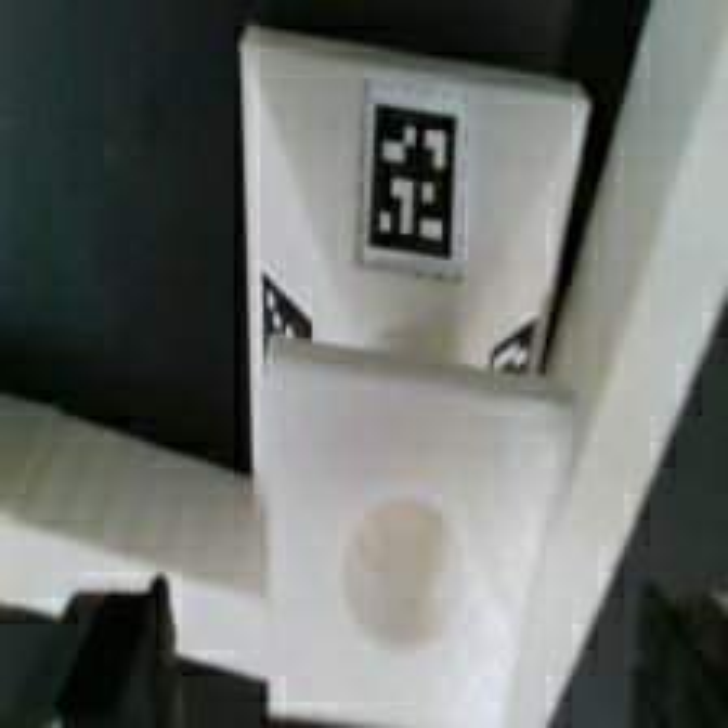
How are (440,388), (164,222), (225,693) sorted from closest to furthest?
(440,388)
(164,222)
(225,693)

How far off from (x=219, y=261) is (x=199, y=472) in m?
0.045

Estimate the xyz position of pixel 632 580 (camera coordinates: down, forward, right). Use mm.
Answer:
(47, 192, 98)

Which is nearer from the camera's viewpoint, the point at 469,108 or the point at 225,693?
the point at 469,108

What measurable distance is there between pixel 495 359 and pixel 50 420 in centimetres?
14.2

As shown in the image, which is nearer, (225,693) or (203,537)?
(203,537)

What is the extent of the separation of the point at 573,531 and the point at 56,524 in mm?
148

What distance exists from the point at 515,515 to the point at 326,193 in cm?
6.1

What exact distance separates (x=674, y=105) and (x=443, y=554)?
7.5 centimetres

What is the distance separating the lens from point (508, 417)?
0.092 meters

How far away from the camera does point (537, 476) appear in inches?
3.79

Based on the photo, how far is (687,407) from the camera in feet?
0.553

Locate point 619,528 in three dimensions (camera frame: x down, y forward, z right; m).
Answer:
(0.026, 0.143, 0.069)

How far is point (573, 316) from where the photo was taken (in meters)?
0.145

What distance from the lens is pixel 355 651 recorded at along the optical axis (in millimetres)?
113

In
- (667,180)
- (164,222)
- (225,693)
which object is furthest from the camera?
(225,693)

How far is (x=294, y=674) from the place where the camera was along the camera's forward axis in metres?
0.115

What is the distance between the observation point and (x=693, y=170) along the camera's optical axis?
0.110m

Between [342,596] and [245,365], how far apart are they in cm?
7.2

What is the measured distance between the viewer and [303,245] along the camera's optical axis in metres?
0.128

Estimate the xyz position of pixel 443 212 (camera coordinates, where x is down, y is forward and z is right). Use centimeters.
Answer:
(-2.0, 12.6, 1.8)

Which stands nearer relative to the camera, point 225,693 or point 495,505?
point 495,505

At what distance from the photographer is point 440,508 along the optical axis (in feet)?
0.327
